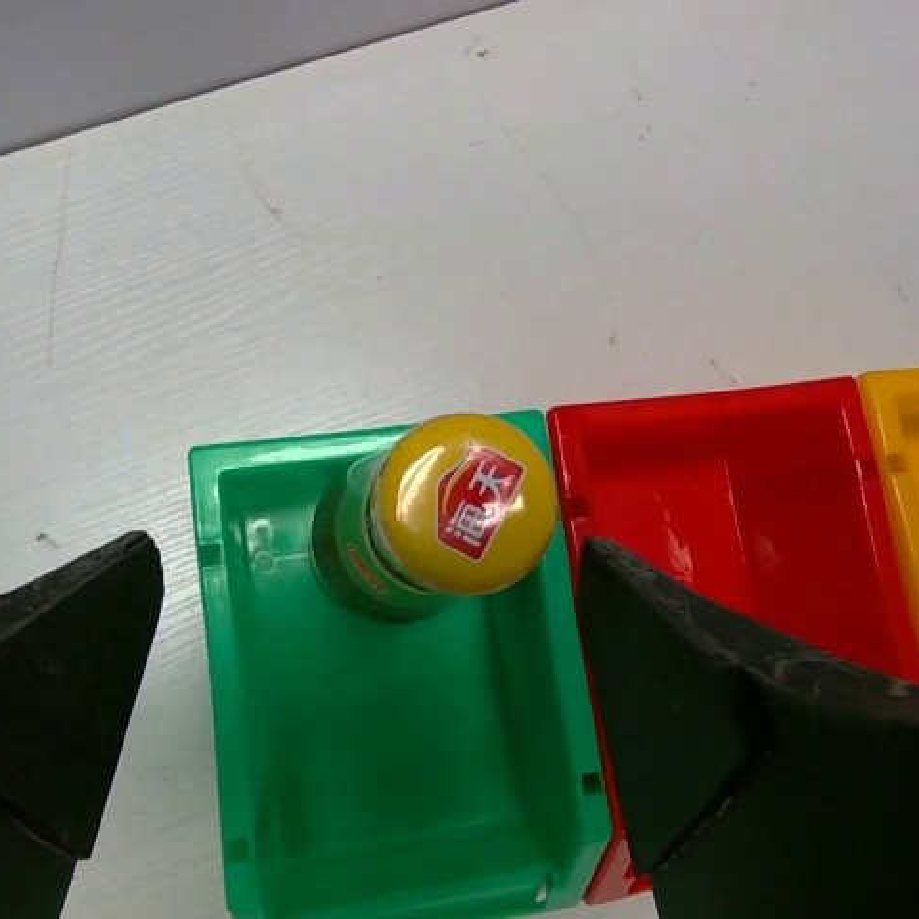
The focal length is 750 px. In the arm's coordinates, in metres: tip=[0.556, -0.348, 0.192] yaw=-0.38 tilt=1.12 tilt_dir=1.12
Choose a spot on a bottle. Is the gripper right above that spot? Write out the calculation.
Bottle: pixel (437, 508)
Spot straight below the gripper: (366, 551)
Offset right in the image ≈ 0.010 m
Offset up in the image ≈ 0.005 m
Image right, in the arm's axes = (cos(yaw), sin(yaw)) = (cos(-0.38), sin(-0.38)) = (0.929, -0.371)
Image up, in the arm's axes = (-sin(yaw), cos(yaw)) = (0.371, 0.929)
Move = offset right × image right + offset up × image up = 0.010 × (0.929, -0.371) + 0.005 × (0.371, 0.929) = (0.011, 0.001) m
Goal = tip + move = (0.556, -0.348) + (0.011, 0.001) = (0.567, -0.347) m
Length of the move = √(0.011² + 0.001²) = 0.011 m
Lined up (within 0.02 m)? 0.011 < 0.02, so yes
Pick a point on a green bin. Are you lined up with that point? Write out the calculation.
Green bin: pixel (370, 805)
Spot straight below the gripper: (366, 551)
Offset right in the image ≈ 0.020 m
Offset up in the image ≈ -0.082 m
Image right, in the arm's axes = (cos(yaw), sin(yaw)) = (cos(-0.38), sin(-0.38)) = (0.929, -0.371)
Image up, in the arm's axes = (-sin(yaw), cos(yaw)) = (0.371, 0.929)
Move = offset right × image right + offset up × image up = 0.020 × (0.929, -0.371) + (-0.082) × (0.371, 0.929) = (-0.012, -0.084) m
Goal = tip + move = (0.556, -0.348) + (-0.012, -0.084) = (0.544, -0.432) m
Length of the move = √((-0.012)² + (-0.084)²) = 0.085 m
Lined up (within 0.02 m)? 0.085 ≥ 0.02, so no
